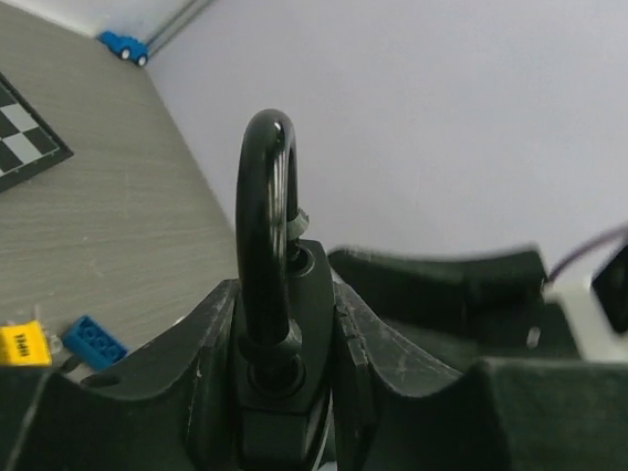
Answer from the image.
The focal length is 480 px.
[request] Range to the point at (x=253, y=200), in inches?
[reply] 3.2 in
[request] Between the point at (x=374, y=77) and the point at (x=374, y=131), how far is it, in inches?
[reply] 3.7 in
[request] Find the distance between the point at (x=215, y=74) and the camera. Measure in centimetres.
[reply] 96.1 cm
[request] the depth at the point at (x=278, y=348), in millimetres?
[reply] 95 mm
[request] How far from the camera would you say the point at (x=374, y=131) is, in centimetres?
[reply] 86.4 cm
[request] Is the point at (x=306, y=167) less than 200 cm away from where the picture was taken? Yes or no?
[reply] yes
